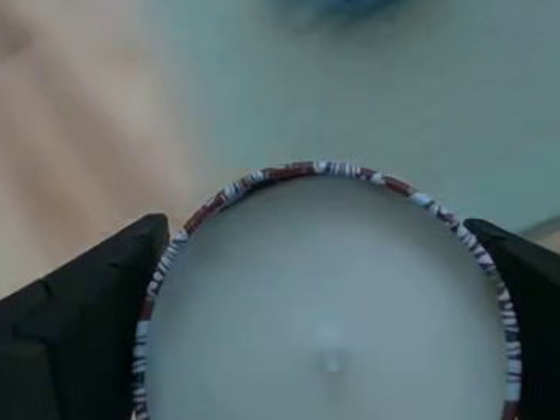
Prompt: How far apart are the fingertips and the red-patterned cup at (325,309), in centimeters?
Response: 3.4

